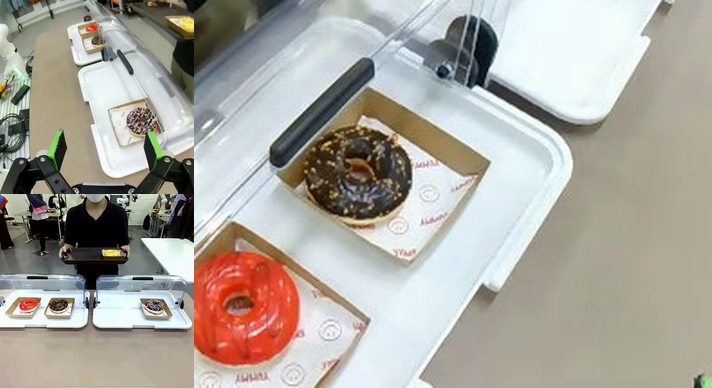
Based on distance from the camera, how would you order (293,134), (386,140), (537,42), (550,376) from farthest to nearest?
(537,42) → (386,140) → (550,376) → (293,134)

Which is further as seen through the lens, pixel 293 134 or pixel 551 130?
pixel 551 130

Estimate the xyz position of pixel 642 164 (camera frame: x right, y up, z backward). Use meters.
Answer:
(0.195, 0.030, -0.657)

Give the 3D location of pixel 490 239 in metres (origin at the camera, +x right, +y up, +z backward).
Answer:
(0.033, -0.039, -0.568)

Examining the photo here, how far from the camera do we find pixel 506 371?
0.515 m

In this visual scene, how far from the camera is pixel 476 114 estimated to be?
0.632 meters

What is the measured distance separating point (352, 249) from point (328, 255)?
0.80 inches

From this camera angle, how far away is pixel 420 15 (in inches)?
17.69

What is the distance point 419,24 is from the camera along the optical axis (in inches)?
17.85

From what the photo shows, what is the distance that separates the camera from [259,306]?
47.0cm

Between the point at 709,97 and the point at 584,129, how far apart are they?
188mm

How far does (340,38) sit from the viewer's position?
0.423m

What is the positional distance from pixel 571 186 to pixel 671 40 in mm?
287

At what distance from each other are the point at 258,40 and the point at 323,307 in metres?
0.212

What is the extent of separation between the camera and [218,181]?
342 millimetres

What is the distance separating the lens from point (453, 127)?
62.7 cm

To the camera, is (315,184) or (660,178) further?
(660,178)

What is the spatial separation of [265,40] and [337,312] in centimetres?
21.7

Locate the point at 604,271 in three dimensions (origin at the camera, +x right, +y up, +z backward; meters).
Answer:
(0.138, -0.070, -0.582)

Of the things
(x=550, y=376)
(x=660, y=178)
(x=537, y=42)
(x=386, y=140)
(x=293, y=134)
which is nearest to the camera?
(x=293, y=134)

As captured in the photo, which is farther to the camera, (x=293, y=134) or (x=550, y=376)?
(x=550, y=376)

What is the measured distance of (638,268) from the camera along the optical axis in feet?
1.938

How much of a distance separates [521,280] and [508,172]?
10.7cm
